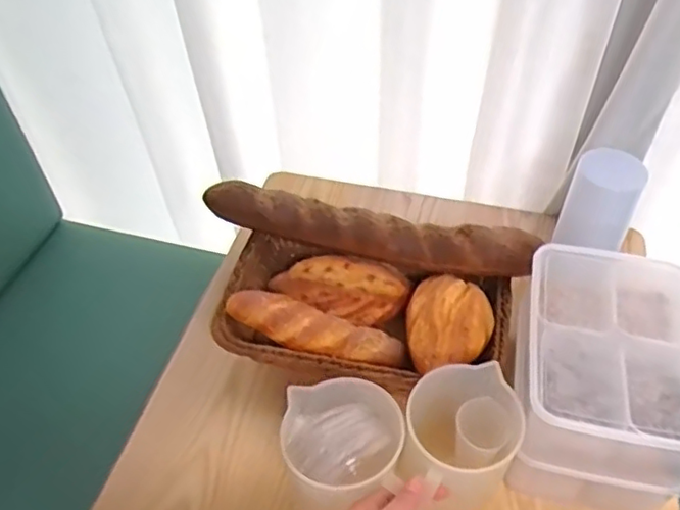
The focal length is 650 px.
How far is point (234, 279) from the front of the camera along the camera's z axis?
83.8 cm

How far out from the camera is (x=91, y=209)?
4.886ft

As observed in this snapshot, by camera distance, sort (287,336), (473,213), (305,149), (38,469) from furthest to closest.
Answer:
(38,469)
(305,149)
(473,213)
(287,336)

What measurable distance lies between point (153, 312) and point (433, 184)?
1.05m

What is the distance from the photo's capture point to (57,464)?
1.69 meters

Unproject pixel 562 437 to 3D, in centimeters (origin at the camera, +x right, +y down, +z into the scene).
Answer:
(21.1, 17.3, 61.0)

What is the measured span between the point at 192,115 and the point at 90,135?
0.691ft

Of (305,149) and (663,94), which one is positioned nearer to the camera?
(663,94)

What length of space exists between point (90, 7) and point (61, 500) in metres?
1.25

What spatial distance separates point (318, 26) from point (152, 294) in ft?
3.52

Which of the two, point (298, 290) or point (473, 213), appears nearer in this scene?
point (298, 290)

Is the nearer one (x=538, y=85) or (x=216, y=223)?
(x=538, y=85)

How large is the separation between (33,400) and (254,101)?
91.3 centimetres

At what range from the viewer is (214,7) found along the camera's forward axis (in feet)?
3.51

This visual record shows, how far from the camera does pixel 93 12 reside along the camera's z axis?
3.630ft

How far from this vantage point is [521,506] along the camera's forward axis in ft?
2.28

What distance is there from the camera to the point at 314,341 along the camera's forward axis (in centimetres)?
78.6

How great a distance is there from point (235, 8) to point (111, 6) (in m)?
0.21

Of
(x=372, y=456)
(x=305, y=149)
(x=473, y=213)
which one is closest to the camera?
(x=372, y=456)

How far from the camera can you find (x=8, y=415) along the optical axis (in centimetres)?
153.6

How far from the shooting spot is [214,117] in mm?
1258

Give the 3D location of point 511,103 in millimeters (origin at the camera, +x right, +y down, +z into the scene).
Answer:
(243, -216, 903)

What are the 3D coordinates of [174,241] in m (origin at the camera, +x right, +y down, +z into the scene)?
(-0.407, -0.035, 1.616)
